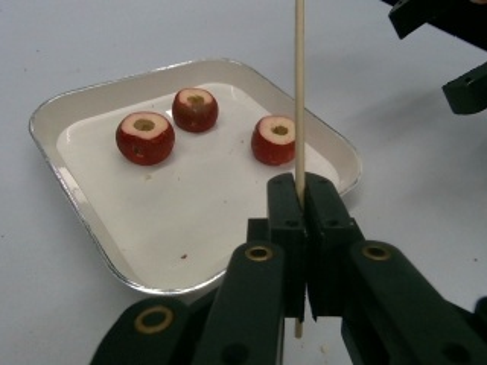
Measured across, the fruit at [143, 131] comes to 1.2 inches.
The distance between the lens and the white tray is 6.7 inches.
